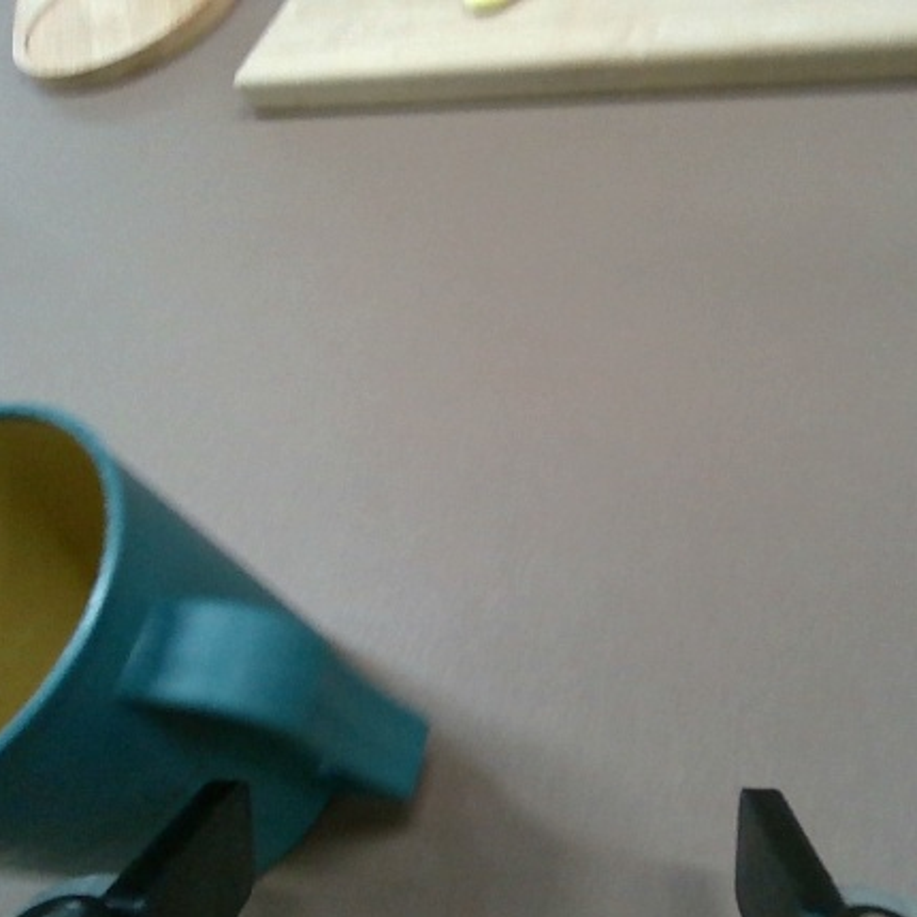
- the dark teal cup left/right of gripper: left
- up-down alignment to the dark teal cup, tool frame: up by 1.7 inches
